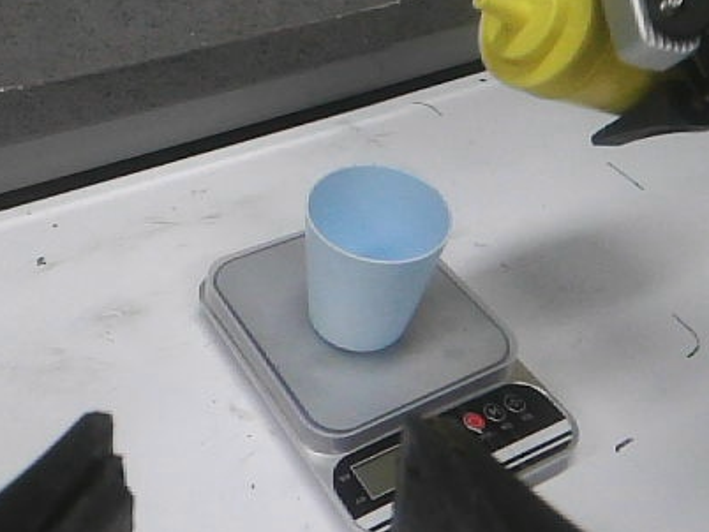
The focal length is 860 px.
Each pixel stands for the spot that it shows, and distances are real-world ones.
Calculate the distance from the spot at (616, 0) to the spot at (376, 57).
Roughly 0.388 m.
Depth order question: does the spot at (247, 275) come after the spot at (635, 293) going away from the camera?
No.
Is the spot at (701, 78) less than 0.6 m from the camera?
Yes.
How far is the spot at (376, 57) from where the picture was taken?
Roughly 0.699 m.
Compare the depth of the spot at (616, 0) and the spot at (609, 289); which is closer to the camera?
The spot at (616, 0).
For this image, determine the depth of the spot at (692, 191).
Roughly 0.677 m.
